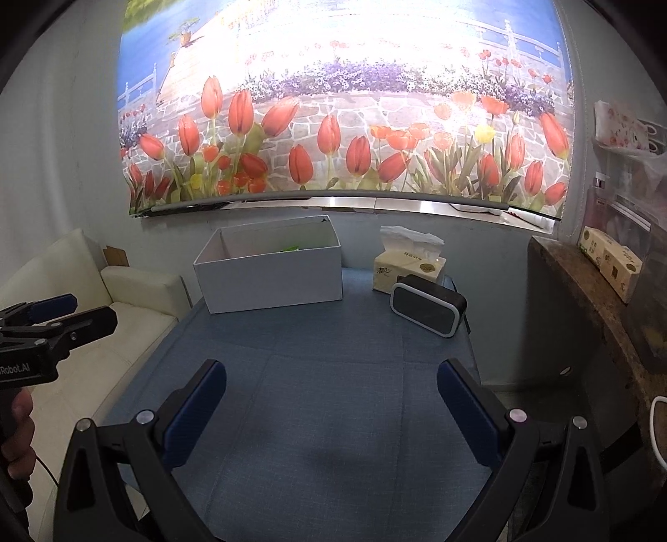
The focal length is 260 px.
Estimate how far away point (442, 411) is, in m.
0.301
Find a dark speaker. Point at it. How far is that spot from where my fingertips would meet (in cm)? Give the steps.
Where the fingertips would meet: pixel (331, 358), depth ≈ 12.9 cm
Dark speaker: pixel (427, 303), depth ≈ 42.0 cm
Forward = object depth - fingertip depth = 42.0 - 12.9 = 29.1 cm
Right of the fingertips ≈ 16.8 cm
Down from the fingertips ≈ -0.9 cm
Total distance = √(forward² + right² + down²) = √(29.1² + 16.8² + (-0.9)²) = 33.6 cm
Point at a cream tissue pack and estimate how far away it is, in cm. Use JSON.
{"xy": [411, 253], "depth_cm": 50.0}
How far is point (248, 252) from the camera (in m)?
0.651
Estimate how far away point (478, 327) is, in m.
0.745
